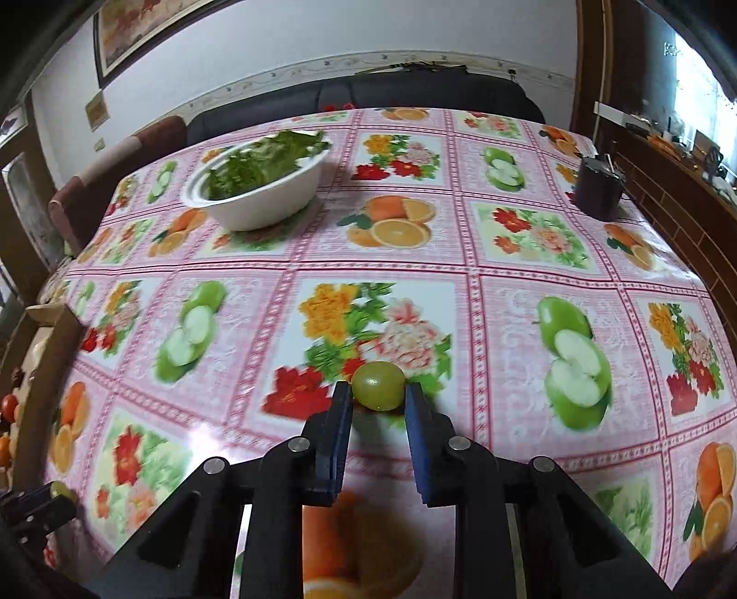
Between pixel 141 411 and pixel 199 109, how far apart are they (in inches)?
74.12

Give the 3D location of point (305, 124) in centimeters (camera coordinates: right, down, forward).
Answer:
(-9.6, -26.3, 31.4)

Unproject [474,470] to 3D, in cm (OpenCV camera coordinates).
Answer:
(2.7, 4.1, 6.5)

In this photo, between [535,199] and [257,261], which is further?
[535,199]

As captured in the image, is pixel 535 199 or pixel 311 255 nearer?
pixel 311 255

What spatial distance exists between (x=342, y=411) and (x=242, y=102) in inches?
64.49

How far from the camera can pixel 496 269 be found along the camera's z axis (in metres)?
0.18

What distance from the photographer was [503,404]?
12.3cm

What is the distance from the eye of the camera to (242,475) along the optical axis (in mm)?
65

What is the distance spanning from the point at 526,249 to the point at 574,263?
4.1 cm

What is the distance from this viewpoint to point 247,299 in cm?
17.8

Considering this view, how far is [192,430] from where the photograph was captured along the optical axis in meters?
0.12

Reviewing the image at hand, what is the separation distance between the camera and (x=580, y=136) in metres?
0.32

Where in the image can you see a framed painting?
(138, 35)

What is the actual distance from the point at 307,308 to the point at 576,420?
0.543 ft

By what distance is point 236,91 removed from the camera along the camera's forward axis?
1067 mm

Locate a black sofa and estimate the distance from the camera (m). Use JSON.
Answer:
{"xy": [413, 100], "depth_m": 0.964}

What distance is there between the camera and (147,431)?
0.12 m

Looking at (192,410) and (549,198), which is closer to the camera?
(192,410)
